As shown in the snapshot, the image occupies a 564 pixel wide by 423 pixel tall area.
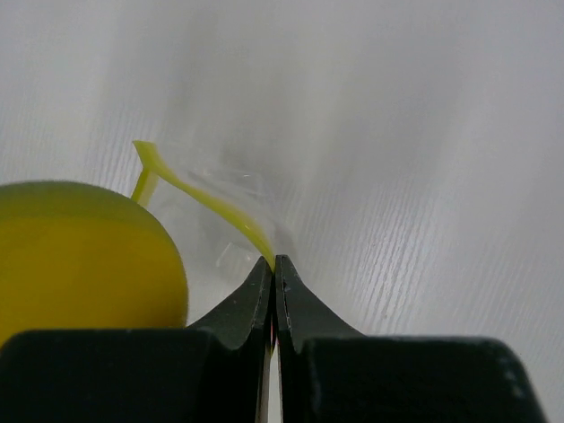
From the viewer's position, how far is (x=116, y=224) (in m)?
0.090

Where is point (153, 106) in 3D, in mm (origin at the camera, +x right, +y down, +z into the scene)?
(-88, -72, 239)

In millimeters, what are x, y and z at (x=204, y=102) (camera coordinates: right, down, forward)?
(-52, -73, 237)

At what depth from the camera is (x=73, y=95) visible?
0.243 m

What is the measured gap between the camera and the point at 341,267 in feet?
0.783

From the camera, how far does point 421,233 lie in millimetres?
232

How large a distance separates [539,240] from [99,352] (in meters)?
0.269

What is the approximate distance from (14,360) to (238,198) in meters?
0.209

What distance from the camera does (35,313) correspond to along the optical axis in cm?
8.1

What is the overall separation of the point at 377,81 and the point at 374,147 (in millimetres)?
43

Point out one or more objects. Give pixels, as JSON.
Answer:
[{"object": "clear zip-top bag", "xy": [207, 207]}]

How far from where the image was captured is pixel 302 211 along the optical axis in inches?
9.35

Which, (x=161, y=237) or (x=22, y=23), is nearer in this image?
(x=161, y=237)

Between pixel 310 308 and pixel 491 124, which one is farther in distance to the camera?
pixel 491 124

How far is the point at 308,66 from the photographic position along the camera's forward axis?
229mm

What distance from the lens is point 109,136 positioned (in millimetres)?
244
